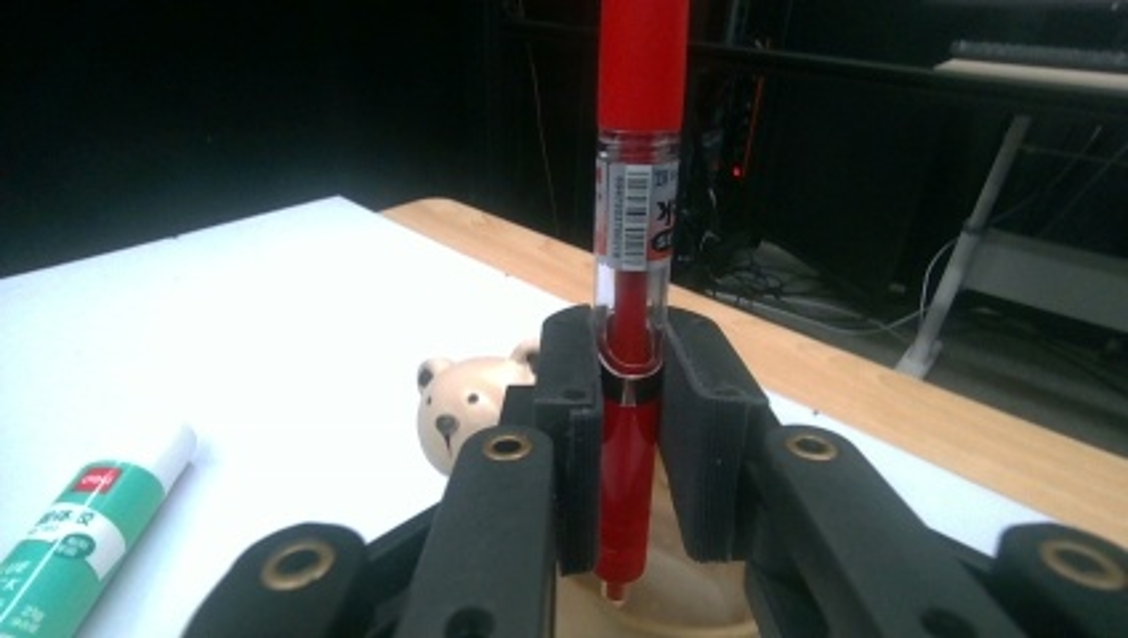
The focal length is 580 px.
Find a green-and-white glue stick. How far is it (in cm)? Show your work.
Location: (59, 564)
Opposite edges: (54, 504), (126, 554)
Size in the image = √((126 - 54)² + (554 - 504)²) = 88 px
Physical size ≈ 2.5 cm
Distance from the camera = focal length · physical size / size in the image = 580 · 2.5 / 88 = 16.5 cm
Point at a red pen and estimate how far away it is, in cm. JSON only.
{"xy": [639, 192], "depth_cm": 6.9}
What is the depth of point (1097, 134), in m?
1.32
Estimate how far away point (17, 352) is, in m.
0.27
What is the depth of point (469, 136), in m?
1.36
